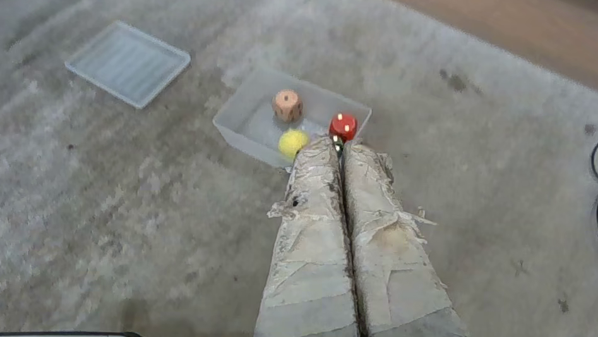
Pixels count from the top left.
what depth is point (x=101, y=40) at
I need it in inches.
41.2 in.
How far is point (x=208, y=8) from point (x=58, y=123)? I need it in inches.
18.7 in.
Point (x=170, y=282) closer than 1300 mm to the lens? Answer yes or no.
Yes.
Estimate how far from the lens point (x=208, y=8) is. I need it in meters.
1.091 m.
